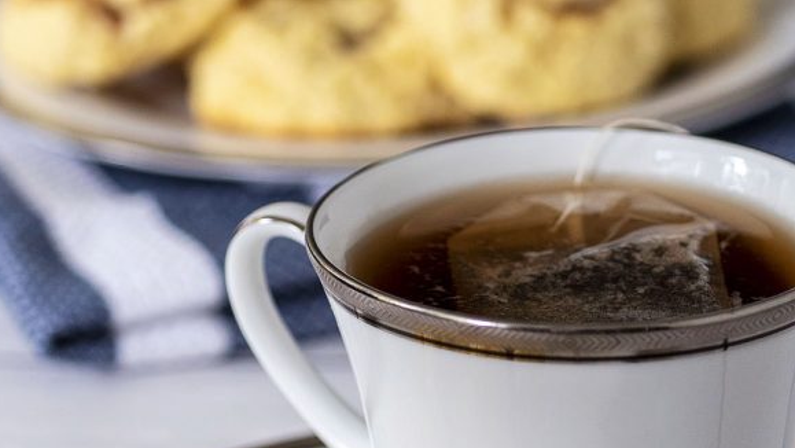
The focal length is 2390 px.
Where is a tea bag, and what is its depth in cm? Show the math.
Location: (588, 260)
Opposite edges: (448, 257), (720, 260)
Span in pixels = √((720 - 448)² + (260 - 257)²) = 272 px
True span ≈ 4.5 cm
Depth = focal length × true span / span in pixels = 2390 × 4.5 / 272 = 39.5 cm
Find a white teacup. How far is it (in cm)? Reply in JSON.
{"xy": [556, 408], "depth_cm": 37.0}
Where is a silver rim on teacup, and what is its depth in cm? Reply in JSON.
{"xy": [574, 333], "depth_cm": 35.9}
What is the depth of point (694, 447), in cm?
37.8
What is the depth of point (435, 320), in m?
0.368
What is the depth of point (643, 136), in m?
0.426
